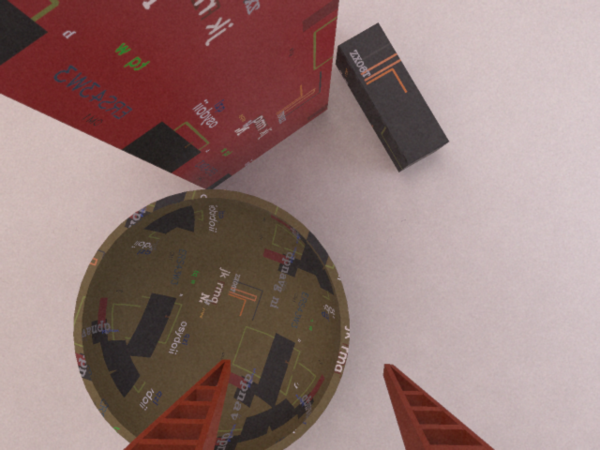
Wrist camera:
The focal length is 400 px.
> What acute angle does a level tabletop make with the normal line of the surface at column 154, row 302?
54 deg
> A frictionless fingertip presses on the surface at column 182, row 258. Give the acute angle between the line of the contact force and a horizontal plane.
55 deg
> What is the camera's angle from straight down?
3 deg
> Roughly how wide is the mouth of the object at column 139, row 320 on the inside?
138mm
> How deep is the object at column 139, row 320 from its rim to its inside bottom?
54mm
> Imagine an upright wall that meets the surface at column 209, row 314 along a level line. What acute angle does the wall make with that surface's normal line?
0 deg
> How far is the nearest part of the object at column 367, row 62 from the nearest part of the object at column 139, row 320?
73mm
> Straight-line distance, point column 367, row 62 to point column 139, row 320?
212mm
